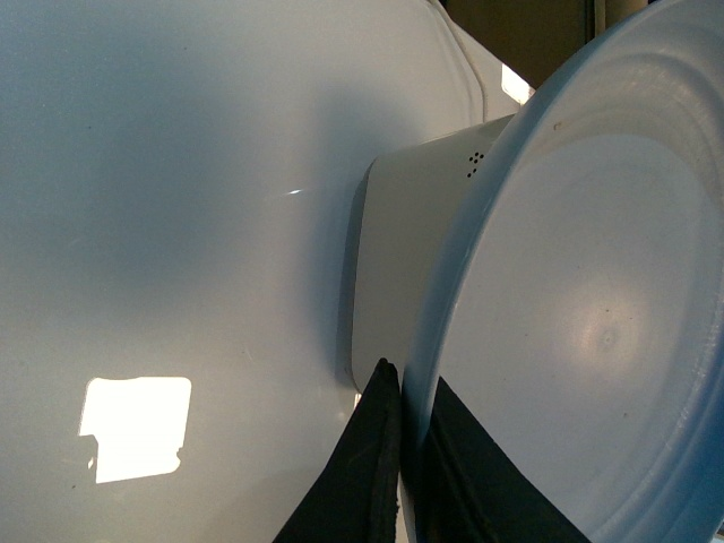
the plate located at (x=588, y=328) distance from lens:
148 mm
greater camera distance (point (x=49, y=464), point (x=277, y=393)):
Point (x=277, y=393)
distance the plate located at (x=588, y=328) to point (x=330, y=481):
115 mm
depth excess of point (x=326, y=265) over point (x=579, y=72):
339 mm
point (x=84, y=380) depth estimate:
293 mm
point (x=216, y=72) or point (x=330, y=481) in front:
Point (x=330, y=481)
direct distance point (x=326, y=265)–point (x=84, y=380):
213 mm
